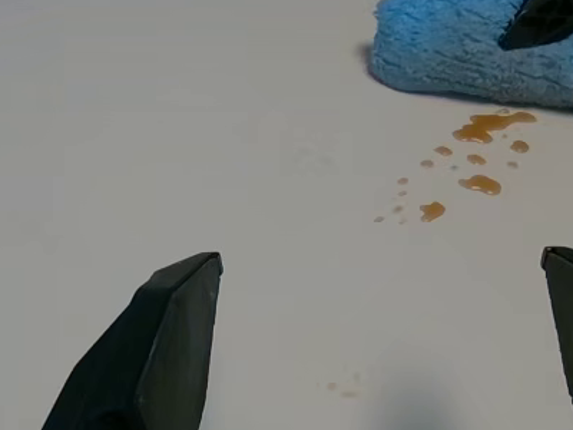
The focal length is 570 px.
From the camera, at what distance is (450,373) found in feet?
0.560

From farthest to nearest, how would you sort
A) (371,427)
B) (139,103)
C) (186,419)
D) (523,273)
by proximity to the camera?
(139,103), (523,273), (371,427), (186,419)

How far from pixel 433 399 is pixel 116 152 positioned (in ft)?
0.539

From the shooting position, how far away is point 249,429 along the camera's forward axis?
155 millimetres

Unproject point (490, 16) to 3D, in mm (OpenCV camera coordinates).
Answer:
(106, -103, 292)

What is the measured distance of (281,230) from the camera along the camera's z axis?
21.8 centimetres

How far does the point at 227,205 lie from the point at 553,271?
0.142 m

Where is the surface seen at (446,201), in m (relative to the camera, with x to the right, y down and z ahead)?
(0.068, -0.006, 0.236)

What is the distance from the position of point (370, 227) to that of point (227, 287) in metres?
0.063

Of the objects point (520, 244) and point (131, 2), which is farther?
point (131, 2)

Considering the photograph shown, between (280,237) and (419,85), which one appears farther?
(419,85)

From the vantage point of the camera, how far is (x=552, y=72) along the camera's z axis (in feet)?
0.947

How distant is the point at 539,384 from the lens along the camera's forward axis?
0.168 meters

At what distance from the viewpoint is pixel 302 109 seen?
0.934ft

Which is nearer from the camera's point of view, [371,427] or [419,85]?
[371,427]

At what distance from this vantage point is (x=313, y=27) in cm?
35.7

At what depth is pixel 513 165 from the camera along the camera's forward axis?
0.259 metres

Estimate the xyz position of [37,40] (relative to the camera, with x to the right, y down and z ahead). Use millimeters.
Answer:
(-131, -92, 320)

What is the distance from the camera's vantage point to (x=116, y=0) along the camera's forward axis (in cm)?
36.6

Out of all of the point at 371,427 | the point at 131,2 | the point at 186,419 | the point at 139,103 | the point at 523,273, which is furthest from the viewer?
the point at 131,2

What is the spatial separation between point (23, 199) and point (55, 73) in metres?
0.098

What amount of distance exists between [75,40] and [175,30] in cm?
5.5

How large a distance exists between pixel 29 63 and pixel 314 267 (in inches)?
7.62
